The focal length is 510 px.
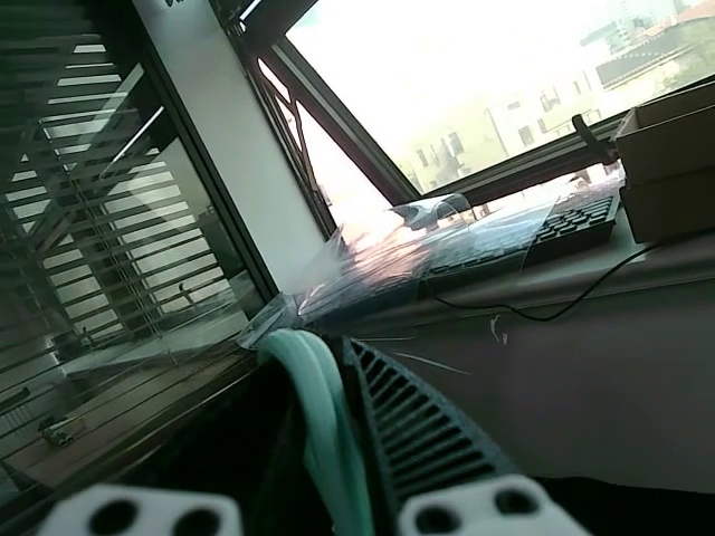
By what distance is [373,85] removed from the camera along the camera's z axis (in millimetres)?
874

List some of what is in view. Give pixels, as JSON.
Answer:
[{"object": "window", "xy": [480, 101]}]

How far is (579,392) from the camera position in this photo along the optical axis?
510 millimetres

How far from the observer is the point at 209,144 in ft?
2.432

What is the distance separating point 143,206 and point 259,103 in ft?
0.805

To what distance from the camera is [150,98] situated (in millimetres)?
721

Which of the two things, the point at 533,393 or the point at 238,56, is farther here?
the point at 238,56

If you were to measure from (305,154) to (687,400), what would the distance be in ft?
2.021

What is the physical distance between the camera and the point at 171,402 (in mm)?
665

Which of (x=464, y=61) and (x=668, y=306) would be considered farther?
(x=464, y=61)

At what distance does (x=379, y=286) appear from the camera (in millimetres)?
594

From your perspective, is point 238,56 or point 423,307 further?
point 238,56

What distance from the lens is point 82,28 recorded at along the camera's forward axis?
2.235 ft

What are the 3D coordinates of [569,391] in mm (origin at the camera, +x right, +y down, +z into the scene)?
(218, 132, 516)

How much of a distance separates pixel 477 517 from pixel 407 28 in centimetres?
82.2

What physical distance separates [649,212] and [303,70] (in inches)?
23.47

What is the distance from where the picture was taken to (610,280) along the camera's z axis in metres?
0.423

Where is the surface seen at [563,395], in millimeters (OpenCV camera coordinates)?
(215, 139, 523)
